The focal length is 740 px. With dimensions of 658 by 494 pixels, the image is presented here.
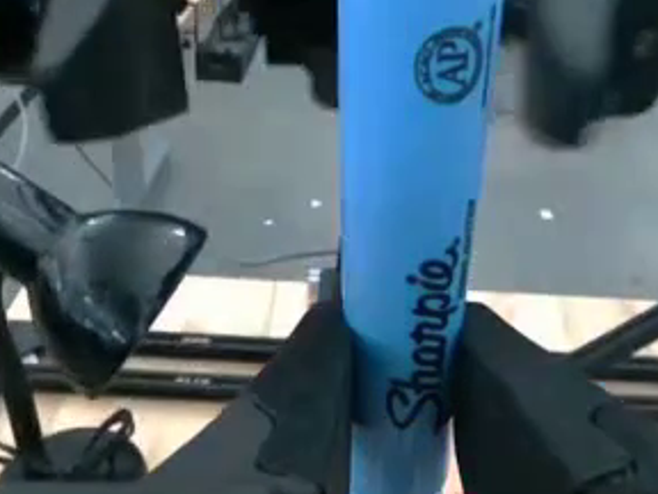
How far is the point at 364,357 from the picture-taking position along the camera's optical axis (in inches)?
3.72

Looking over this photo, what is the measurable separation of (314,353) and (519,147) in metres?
2.996

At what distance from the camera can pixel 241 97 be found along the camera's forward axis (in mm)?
3267

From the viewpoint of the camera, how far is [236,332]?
30.75 inches

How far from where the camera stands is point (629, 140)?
10.027ft

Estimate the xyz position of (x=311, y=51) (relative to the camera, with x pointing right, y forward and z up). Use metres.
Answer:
(-0.004, 0.178, 0.048)

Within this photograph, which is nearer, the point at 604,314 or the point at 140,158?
the point at 604,314

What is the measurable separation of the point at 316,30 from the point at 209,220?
2349mm

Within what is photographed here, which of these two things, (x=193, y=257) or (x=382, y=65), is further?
(x=193, y=257)

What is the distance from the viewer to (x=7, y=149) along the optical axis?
9.002 ft

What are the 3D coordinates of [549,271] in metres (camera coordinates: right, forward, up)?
(0.690, 2.311, -0.073)

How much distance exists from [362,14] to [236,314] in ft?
2.445

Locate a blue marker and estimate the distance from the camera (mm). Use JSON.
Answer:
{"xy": [428, 142], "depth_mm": 80}

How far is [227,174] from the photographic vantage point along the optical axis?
2.739 metres

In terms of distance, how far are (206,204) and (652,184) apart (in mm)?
1661

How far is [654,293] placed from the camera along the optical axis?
2250 millimetres

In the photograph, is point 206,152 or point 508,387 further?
point 206,152

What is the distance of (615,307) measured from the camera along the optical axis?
85.1 cm
